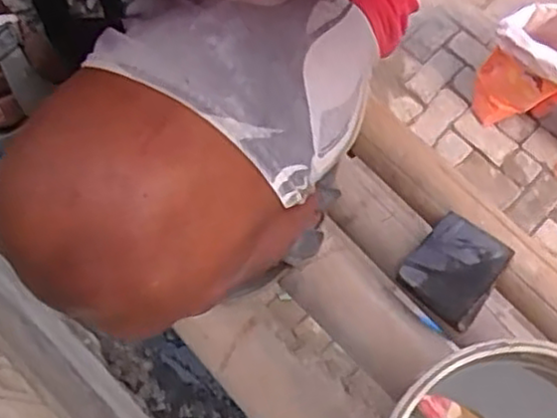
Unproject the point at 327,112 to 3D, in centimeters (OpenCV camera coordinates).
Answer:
(2.7, -5.3, 40.8)

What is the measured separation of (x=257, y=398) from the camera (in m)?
0.663

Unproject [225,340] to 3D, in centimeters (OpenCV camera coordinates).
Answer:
(-4.9, 12.1, 67.6)

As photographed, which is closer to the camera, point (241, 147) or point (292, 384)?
point (241, 147)

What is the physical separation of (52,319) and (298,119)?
1718 mm

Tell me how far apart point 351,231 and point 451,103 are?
1.699 metres

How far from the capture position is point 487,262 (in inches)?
25.25

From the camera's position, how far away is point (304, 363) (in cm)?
67.6

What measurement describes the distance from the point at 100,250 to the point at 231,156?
74 mm

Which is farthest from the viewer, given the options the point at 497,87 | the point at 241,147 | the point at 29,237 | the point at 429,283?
the point at 497,87

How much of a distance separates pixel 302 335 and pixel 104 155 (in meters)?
0.410

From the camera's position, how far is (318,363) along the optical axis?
677 mm

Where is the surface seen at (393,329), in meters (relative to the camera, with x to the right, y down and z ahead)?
(0.104, 0.110, 0.663)

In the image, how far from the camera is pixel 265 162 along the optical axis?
0.357 meters

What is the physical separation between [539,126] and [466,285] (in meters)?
1.770

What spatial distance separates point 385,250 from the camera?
2.303ft

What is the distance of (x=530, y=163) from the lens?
88.66 inches

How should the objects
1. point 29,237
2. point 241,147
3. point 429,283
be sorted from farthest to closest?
point 429,283 → point 241,147 → point 29,237

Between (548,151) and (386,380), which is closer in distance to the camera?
(386,380)

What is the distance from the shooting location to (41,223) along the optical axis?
306mm

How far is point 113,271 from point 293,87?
13.7 centimetres

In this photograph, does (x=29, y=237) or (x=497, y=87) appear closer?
(x=29, y=237)

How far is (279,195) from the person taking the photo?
37.5cm
